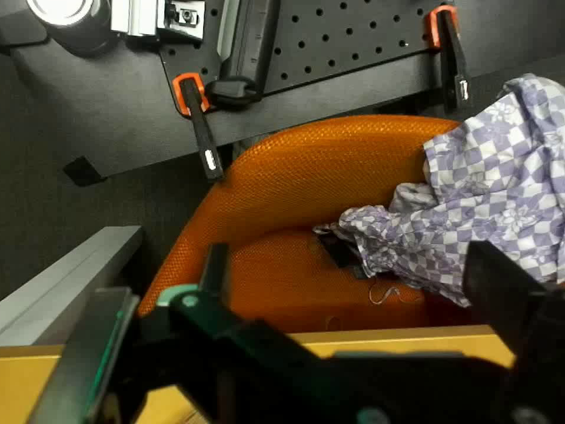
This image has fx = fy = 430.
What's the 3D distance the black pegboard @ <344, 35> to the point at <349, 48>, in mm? Just about 15 mm.
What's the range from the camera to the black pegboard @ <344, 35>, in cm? The camera is 45.2 cm from the black pegboard @ <344, 35>.
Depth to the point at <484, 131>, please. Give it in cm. 41.8 cm.
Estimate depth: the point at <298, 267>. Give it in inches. Roughly 32.4 in from the viewpoint.
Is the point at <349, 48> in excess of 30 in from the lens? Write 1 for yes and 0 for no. 0
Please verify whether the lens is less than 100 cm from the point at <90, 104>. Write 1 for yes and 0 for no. 1
